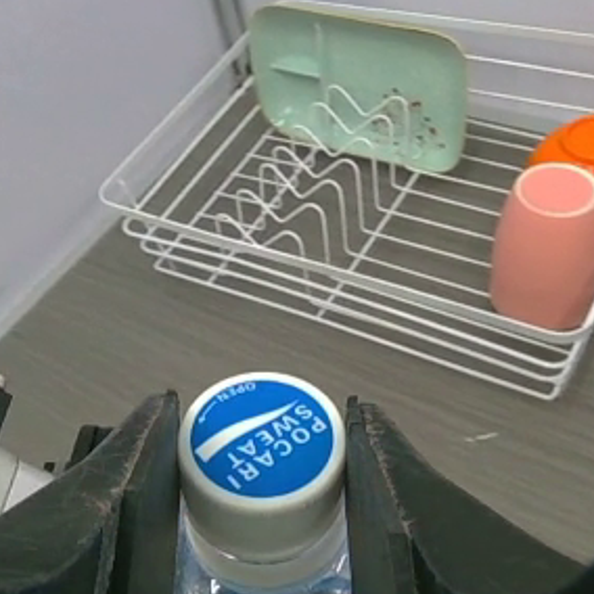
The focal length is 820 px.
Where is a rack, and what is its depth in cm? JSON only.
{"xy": [258, 212], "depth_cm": 77.1}
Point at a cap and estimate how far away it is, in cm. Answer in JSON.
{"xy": [262, 433], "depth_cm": 13.6}
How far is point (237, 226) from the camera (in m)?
0.76
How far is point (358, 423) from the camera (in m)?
0.13
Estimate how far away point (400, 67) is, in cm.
70.3
